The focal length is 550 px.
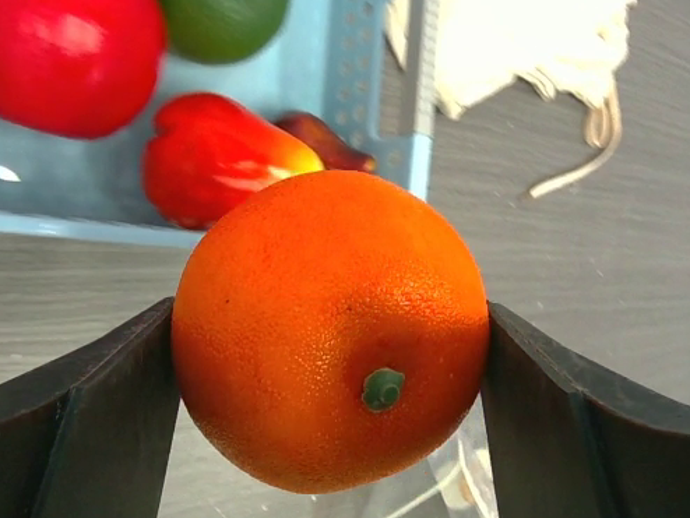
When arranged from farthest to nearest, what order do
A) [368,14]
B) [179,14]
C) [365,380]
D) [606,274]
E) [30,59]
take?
[606,274] → [368,14] → [179,14] → [30,59] → [365,380]

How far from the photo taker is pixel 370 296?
4.23 inches

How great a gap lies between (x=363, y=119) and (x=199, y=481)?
0.216m

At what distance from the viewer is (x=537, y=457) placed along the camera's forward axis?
0.327ft

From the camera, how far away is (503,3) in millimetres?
366

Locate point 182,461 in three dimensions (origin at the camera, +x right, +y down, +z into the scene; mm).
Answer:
(-87, 108, 290)

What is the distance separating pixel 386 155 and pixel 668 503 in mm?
235

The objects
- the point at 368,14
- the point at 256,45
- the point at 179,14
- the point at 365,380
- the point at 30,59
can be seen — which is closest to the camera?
the point at 365,380

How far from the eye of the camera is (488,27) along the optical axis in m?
0.370

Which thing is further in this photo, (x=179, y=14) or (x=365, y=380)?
(x=179, y=14)

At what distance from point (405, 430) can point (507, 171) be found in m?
0.358

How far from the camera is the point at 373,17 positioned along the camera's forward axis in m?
0.299

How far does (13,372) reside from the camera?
0.243m

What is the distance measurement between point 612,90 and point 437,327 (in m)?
0.484

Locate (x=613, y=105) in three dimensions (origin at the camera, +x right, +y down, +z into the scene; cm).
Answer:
(25.2, -14.4, 51.1)

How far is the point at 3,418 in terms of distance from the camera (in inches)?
2.71

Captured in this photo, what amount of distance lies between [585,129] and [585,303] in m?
0.160

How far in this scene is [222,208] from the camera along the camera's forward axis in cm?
24.0

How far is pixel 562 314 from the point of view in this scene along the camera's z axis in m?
0.487

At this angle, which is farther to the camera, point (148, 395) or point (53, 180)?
point (53, 180)

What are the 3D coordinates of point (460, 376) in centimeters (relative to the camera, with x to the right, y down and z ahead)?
(2.5, 2.5, 11.9)

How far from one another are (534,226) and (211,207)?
0.308m

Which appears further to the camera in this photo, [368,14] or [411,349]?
[368,14]
